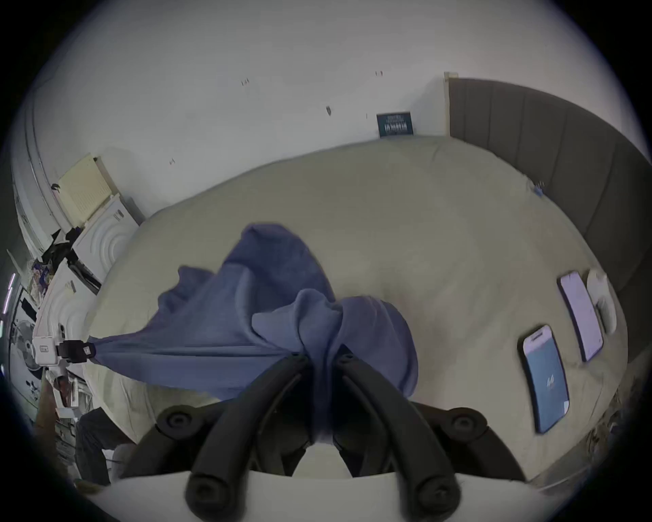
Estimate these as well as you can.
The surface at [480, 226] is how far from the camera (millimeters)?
Looks like 280 mm.
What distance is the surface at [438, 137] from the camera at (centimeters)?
Roughly 65.7 cm.
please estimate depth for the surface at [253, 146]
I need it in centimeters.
About 83.9 cm.
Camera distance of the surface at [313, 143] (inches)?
It's 33.2 in away.
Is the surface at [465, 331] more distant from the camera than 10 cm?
Yes
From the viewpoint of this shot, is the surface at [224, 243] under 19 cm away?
No
